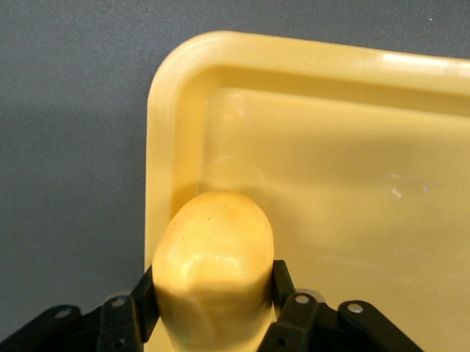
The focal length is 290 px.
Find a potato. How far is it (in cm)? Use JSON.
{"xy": [213, 257], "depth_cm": 12.0}
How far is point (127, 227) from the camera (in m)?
0.191
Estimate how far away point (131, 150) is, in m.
0.174
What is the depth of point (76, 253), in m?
0.200
